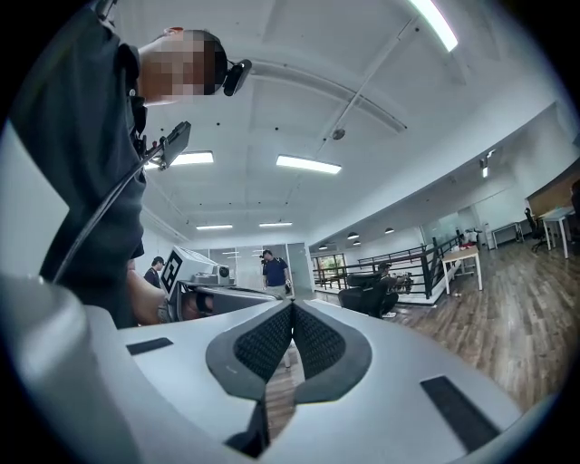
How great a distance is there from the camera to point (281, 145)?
2.603 meters

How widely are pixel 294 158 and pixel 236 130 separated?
1.292 meters

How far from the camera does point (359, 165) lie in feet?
10.712

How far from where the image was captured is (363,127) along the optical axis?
7.209ft

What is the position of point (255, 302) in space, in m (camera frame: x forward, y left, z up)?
(0.129, 0.039, -0.073)

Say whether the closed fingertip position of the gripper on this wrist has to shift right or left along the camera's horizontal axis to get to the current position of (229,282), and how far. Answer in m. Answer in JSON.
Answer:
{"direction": "left", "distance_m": 0.100}

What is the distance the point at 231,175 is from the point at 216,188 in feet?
2.379

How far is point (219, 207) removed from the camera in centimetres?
451.6

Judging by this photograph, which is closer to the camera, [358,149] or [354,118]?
[354,118]

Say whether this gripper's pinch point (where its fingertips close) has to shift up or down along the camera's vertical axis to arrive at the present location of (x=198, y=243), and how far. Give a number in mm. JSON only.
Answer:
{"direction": "down", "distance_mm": 429}

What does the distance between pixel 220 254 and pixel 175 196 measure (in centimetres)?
269.9

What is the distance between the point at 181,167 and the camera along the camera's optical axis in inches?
98.84

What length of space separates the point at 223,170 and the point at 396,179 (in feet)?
12.971

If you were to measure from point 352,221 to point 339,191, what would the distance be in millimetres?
1130

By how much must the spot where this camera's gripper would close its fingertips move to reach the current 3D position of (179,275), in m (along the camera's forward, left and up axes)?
(0.040, 0.143, -0.006)

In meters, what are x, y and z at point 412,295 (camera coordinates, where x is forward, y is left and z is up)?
(2.285, -2.676, -1.437)

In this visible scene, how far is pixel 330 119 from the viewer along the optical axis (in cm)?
209.9

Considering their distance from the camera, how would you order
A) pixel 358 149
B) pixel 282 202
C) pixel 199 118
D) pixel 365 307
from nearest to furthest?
pixel 365 307, pixel 199 118, pixel 358 149, pixel 282 202

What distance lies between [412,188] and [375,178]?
3.218 ft

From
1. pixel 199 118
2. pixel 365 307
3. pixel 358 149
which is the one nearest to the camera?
pixel 365 307

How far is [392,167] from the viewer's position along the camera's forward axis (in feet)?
7.853

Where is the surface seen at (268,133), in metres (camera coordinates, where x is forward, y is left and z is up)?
(2.291, 0.463, 1.895)

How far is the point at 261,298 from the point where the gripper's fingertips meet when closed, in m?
0.038

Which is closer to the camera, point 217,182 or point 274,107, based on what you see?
point 274,107

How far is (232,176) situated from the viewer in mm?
3220

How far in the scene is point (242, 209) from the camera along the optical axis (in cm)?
487.5

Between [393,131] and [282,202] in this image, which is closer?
[393,131]
